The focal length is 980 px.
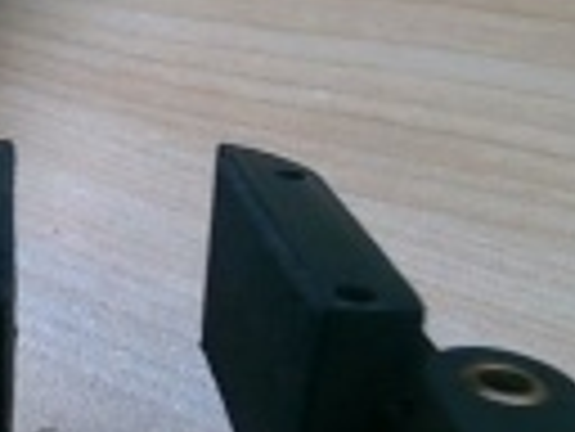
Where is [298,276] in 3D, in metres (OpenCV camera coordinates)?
(0.000, 0.005, 0.079)

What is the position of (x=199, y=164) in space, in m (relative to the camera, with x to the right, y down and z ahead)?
(-0.014, -0.008, 0.153)

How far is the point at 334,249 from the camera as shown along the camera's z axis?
0.084 metres

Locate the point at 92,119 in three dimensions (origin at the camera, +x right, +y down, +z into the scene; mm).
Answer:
(-31, -16, 155)

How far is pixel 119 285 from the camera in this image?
0.454 ft

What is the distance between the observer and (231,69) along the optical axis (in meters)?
0.165

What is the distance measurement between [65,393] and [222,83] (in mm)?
60

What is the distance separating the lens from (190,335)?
13.6cm

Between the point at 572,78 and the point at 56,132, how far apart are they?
84 mm

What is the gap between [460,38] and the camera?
0.176 metres

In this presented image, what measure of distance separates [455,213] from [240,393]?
0.070 meters

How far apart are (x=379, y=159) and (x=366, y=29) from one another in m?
0.028

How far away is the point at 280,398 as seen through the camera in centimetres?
8.2

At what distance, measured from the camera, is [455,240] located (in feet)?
0.497

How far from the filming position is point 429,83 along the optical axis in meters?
0.169

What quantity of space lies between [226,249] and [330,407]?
2.3cm

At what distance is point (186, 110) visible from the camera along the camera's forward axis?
159mm
